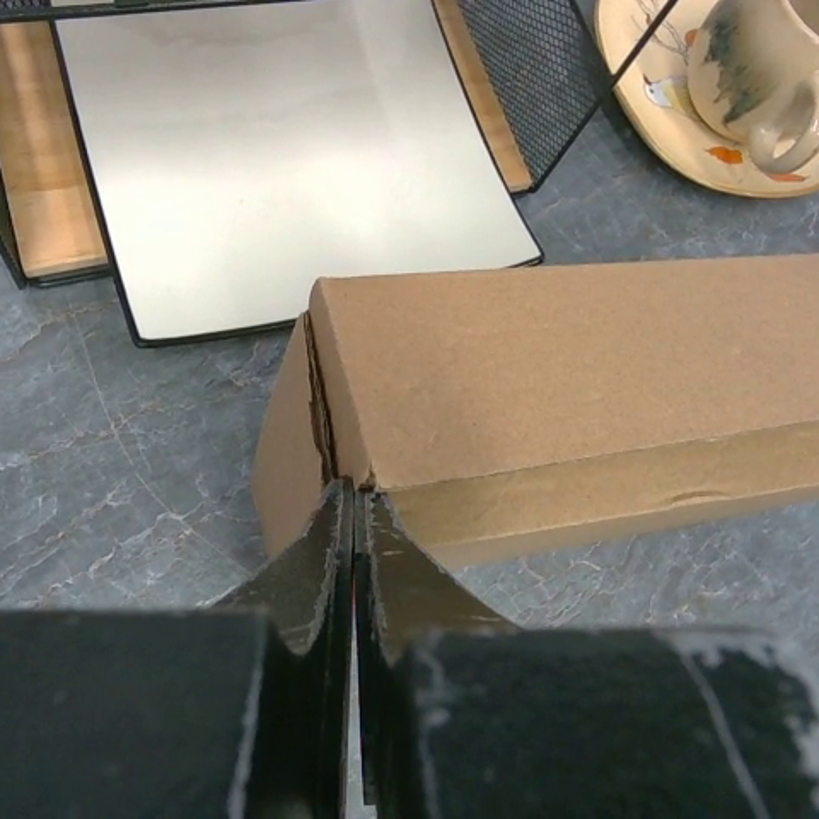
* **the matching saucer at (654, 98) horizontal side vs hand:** right
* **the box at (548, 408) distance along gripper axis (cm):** 2
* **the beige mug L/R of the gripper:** right
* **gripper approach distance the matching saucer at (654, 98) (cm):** 37
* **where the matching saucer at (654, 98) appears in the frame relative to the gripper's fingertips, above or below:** above
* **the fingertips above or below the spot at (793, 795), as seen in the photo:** above
